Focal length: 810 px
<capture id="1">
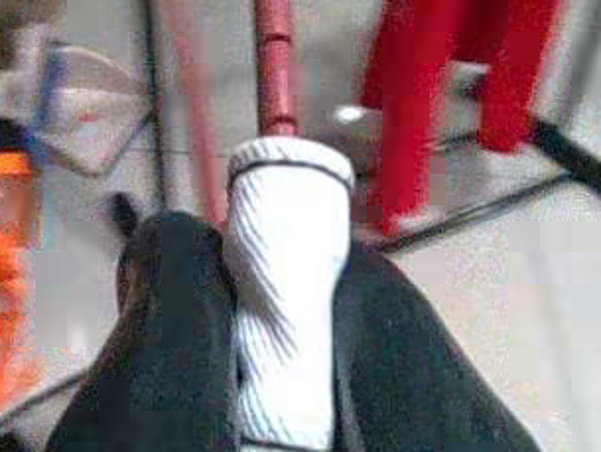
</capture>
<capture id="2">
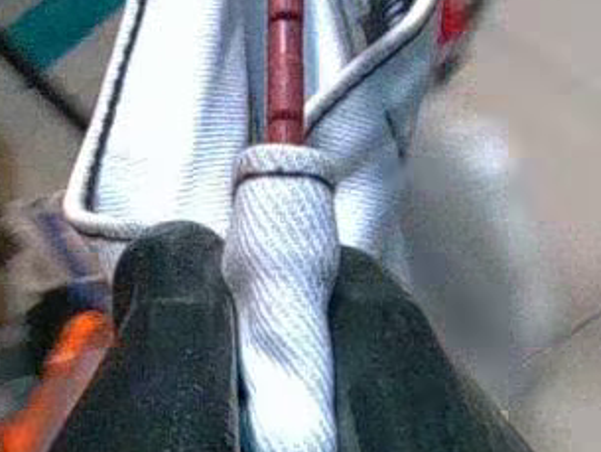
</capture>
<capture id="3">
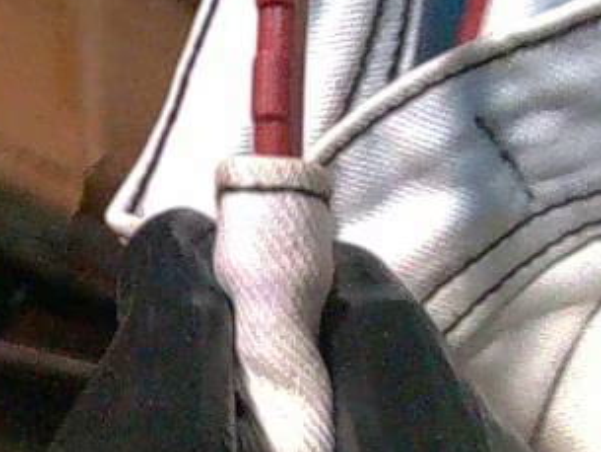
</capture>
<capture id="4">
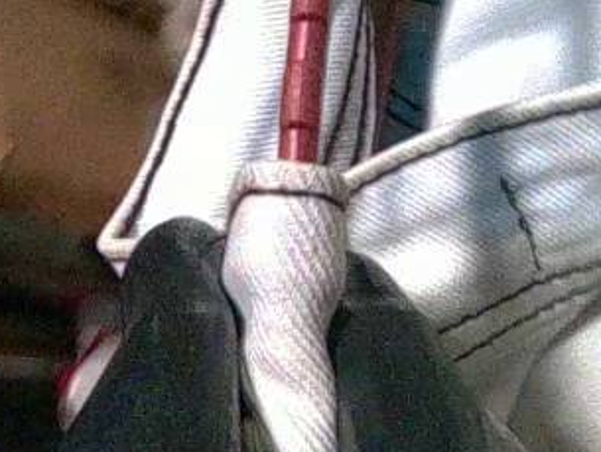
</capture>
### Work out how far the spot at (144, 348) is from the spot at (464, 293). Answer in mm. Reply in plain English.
The spot at (144, 348) and the spot at (464, 293) are 55 mm apart.

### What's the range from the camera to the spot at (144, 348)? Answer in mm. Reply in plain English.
The spot at (144, 348) appears at a camera distance of 70 mm.

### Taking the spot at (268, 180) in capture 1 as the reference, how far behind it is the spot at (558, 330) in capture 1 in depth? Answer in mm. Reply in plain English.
The depth of the spot at (558, 330) in capture 1 exceeds that of the spot at (268, 180) in capture 1 by 962 mm.

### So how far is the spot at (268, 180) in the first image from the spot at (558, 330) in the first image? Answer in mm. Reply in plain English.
The segment joining the spot at (268, 180) in the first image and the spot at (558, 330) in the first image has a length of 1021 mm.

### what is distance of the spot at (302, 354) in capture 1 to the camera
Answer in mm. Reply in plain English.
Relative to the camera, the spot at (302, 354) in capture 1 sits at a depth of 72 mm.

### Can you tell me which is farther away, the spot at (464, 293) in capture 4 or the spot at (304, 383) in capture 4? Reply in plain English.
Of the spot at (464, 293) in capture 4 and the spot at (304, 383) in capture 4, the more remote from the camera is the spot at (464, 293) in capture 4.

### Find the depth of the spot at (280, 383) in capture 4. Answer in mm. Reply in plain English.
The distance between the camera and the spot at (280, 383) in capture 4 comes out to 72 mm.

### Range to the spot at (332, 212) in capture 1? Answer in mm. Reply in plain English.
In camera coordinates, the spot at (332, 212) in capture 1 has a depth of 79 mm.

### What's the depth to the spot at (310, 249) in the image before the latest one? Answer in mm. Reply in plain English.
From where the picture was taken, the spot at (310, 249) in the image before the latest one is about 78 mm away.

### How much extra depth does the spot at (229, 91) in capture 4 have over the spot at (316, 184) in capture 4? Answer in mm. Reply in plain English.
The spot at (229, 91) in capture 4 is more remote from the camera than the spot at (316, 184) in capture 4 by 35 mm.

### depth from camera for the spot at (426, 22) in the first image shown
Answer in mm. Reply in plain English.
The spot at (426, 22) in the first image shown has a depth from the camera of 850 mm.

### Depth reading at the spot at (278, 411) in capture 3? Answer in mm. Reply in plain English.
From the lens, the spot at (278, 411) in capture 3 is about 72 mm away.

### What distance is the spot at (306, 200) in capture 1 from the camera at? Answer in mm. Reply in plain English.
The z-distance from the camera to the spot at (306, 200) in capture 1 is 78 mm.

